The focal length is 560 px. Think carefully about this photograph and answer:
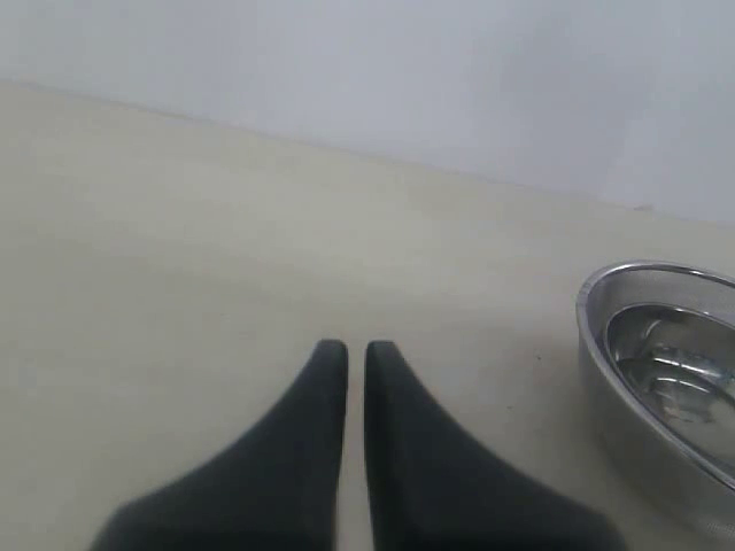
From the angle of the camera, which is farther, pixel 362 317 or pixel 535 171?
pixel 535 171

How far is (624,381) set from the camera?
302mm

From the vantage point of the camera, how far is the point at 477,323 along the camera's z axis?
44.7 centimetres

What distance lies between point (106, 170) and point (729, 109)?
0.657 metres

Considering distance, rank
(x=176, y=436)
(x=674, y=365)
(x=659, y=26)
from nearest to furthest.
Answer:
(x=176, y=436)
(x=674, y=365)
(x=659, y=26)

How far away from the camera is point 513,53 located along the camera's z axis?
618 millimetres

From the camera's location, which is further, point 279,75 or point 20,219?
point 279,75

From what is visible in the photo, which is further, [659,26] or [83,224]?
[659,26]

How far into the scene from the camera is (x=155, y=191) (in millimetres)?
527

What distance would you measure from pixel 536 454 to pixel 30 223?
40.8cm

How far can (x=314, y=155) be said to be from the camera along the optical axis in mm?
669

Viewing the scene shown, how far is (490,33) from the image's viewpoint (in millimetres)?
609

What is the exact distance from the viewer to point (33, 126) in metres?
0.591

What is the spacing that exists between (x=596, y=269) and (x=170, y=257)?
1.304ft

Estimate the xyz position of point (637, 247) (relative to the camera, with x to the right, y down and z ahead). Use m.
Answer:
(0.296, -0.003, 0.617)

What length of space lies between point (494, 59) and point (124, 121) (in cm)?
42.1

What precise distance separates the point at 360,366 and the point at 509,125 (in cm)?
40.0

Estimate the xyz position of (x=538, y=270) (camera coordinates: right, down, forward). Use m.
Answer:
(0.164, 0.019, 0.536)

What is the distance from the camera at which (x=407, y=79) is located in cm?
64.6

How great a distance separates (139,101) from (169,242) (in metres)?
0.314

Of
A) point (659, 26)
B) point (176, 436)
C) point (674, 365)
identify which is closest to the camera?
point (176, 436)

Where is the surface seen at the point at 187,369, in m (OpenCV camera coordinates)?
(-0.110, 0.074, 0.352)

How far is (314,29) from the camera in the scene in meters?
0.625
